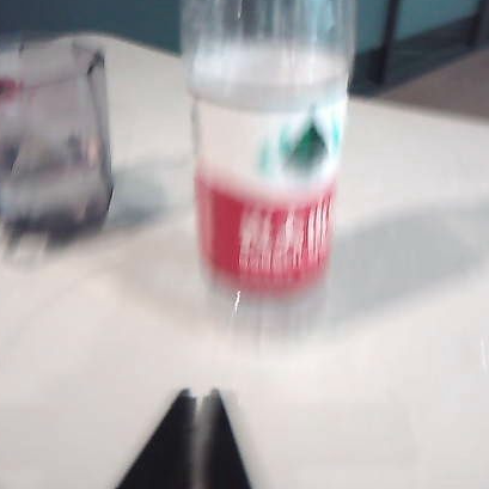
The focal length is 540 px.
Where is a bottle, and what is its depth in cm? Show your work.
Position in the image: (268, 154)
Edge pixels: (193, 103), (347, 103)
Span in pixels = 347 − 193 = 154 px
Physical span ≈ 5.7 cm
Distance = focal length × physical span ÷ span in pixels = 540 × 5.7 ÷ 154 = 20.0 cm
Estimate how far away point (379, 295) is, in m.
0.292
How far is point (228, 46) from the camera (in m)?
0.179
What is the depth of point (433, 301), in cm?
28.8
